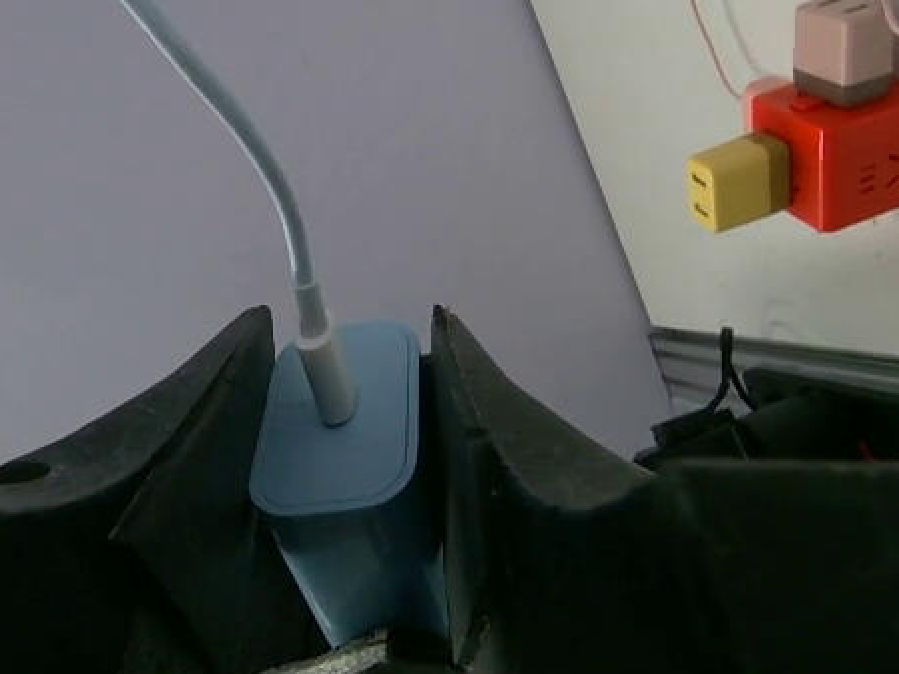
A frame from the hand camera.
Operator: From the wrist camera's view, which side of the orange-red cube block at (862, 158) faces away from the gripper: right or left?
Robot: Right.
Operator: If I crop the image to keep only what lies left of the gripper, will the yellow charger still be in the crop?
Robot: No.
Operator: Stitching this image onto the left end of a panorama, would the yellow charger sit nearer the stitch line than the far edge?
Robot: Yes.
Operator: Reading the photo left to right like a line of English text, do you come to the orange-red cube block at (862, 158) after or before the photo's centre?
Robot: After.
